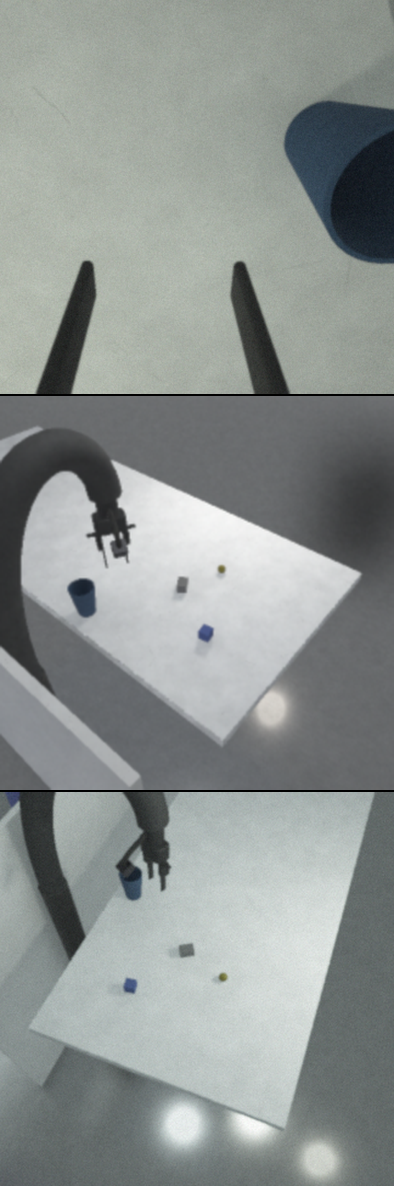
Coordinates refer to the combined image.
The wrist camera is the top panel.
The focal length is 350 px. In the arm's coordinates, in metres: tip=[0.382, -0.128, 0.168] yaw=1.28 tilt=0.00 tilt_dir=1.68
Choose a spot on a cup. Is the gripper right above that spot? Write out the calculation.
Cup: pixel (389, 177)
Going straight down, the gripper lands at: (163, 168)
Gap right in the picture ≈ 0.127 m
Gap up in the picture ≈ 0.011 m (as if seen from straight overhead; perspective puts the point's pixel below the landing spot)
Picture right, in the arm's axes = (cos(yaw), sin(yaw)) = (cos(1.28), sin(1.28)) = (0.287, 0.958)
Picture up, in the arm's axes = (-sin(yaw), cos(yaw)) = (-0.958, 0.287)
Move = gap right × picture right + gap up × picture up = 0.127 × (0.287, 0.958) + 0.011 × (-0.958, 0.287) = (0.026, 0.125) m
Target = tip + move = (0.382, -0.128) + (0.026, 0.125) = (0.408, -0.003) m
Distance to move = √(0.026² + 0.125²) = 0.128 m
Lined up (within 0.02 m)? 0.128 ≥ 0.02, so no
